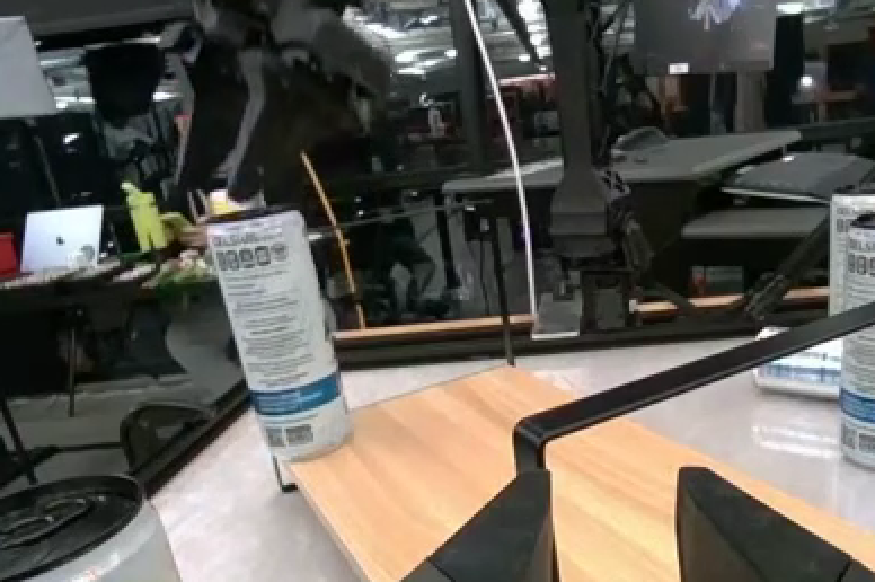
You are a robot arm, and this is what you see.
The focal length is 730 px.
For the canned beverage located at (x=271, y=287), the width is 5.7 cm.
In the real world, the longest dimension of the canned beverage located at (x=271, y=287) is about 15.4 cm.
